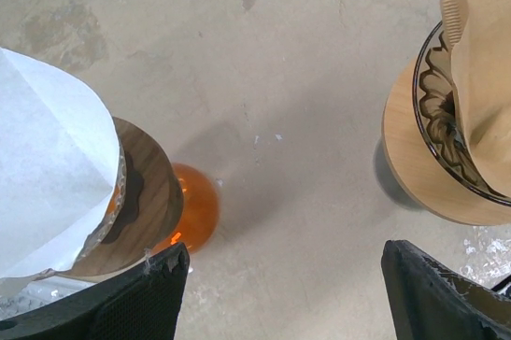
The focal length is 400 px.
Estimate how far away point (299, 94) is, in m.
0.399
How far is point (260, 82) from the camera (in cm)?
40.1
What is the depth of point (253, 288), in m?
0.370
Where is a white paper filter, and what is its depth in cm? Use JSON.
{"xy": [15, 140], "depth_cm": 18.2}
